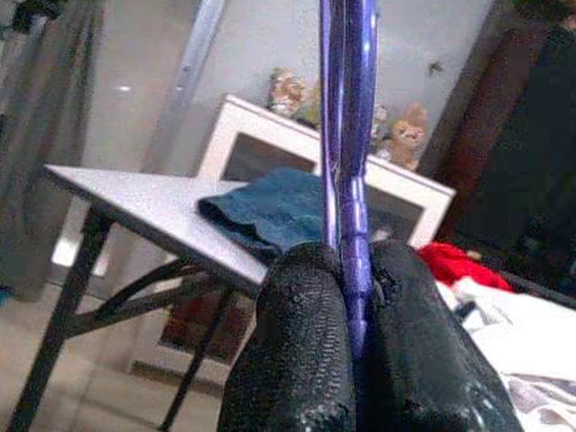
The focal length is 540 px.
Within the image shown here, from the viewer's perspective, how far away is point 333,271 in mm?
79

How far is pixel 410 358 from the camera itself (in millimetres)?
61

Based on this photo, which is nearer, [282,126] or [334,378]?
[334,378]

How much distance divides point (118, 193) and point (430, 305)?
2.293ft

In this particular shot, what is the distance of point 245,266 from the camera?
630 mm

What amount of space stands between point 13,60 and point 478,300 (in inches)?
27.78

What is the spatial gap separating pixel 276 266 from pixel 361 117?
2.7 centimetres

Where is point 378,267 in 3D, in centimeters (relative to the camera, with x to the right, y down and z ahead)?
(1.4, 0.8, 7.8)

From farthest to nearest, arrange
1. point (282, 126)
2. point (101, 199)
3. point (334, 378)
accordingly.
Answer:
1. point (282, 126)
2. point (101, 199)
3. point (334, 378)

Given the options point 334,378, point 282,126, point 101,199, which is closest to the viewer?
point 334,378

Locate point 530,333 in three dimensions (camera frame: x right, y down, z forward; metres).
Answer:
(0.272, 0.132, 0.581)

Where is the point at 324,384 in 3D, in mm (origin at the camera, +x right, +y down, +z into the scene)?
(4, 19, 58)

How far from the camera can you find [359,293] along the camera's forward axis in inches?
2.91

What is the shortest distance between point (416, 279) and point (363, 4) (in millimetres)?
43

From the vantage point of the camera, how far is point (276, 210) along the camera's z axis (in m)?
0.766

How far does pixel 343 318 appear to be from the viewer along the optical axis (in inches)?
2.72

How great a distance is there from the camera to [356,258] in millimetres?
76

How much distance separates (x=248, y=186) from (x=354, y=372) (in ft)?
2.496

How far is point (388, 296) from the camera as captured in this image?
2.86 inches

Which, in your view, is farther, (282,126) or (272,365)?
(282,126)

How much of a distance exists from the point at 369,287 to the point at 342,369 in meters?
0.017

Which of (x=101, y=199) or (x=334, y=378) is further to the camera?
(x=101, y=199)

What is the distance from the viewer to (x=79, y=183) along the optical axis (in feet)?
2.253
